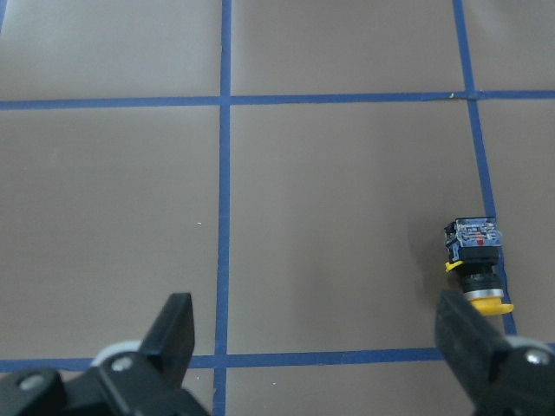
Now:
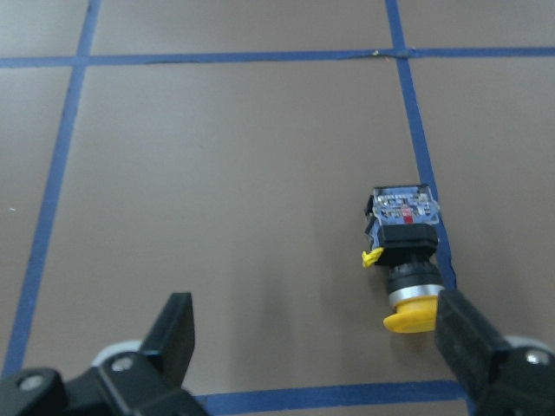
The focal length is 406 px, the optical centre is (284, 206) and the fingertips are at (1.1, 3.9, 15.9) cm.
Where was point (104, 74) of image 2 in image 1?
[245, 113]
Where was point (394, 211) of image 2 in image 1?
[471, 237]
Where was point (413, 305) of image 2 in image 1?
[482, 302]
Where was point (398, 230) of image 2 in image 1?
[473, 251]
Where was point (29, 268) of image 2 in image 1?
[219, 266]
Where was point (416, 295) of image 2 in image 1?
[484, 295]
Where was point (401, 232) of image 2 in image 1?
[475, 252]
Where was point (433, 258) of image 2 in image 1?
[494, 268]
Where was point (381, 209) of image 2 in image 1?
[461, 234]
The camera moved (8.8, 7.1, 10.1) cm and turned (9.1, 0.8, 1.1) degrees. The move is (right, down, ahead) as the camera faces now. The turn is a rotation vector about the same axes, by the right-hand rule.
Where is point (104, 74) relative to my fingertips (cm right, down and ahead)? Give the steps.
Match in image 1: (245, 113)
Lens distortion: small
With the camera's turn undone = (245, 113) rotated by (-9.1, -0.8, -1.1) degrees = (239, 180)
Shift in x = 239 - 104 = 135 px
Pixels from centre = 239 - 284 = -45 px
Depth = (focal length * move right - pixels from centre * move ahead) / shift = (406 * 8.8 - (-45) * 10.1) / 135 = (3572.8 - (-454.5)) / 135 = 4027.3 / 135 = 29.8 cm
Right of the camera = (x - centre x) * depth / focal length = (104 - 284) * 29.8 / 406 = -13.2 cm
Down from the camera = (y - centre y) * depth / focal length = (74 - 206) * 29.8 / 406 = -9.7 cm
Offset = (right, down, depth) - fingertips = (-13.2, -9.7, 29.8) - (1.1, 3.9, 15.9) = (-14.3, -13.6, 13.9) cm
Would the fingertips close on that exact spot? no
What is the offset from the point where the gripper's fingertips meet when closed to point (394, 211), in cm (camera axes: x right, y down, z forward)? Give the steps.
Match in image 1: (471, 237)
Lens distortion: small
With the camera's turn undone = (471, 237) rotated by (-9.1, -0.8, -1.1) degrees = (470, 299)
Shift in y = 299 - 211 = 88 px
Pixels from centre = 299 - 206 = 93 px
Depth = (focal length * move down - pixels from centre * move ahead) / shift = (406 * 7.1 - 93 * 10.1) / 88 = (2882.6 - 939.3) / 88 = 1943.3 / 88 = 22.1 cm
Right of the camera = (x - centre x) * depth / focal length = (394 - 284) * 22.1 / 406 = 6.0 cm
Down from the camera = (y - centre y) * depth / focal length = (211 - 206) * 22.1 / 406 = 0.3 cm
Offset = (right, down, depth) - fingertips = (6.0, 0.3, 22.1) - (1.1, 3.9, 15.9) = (4.9, -3.6, 6.2) cm
Would the fingertips close on that exact spot? no
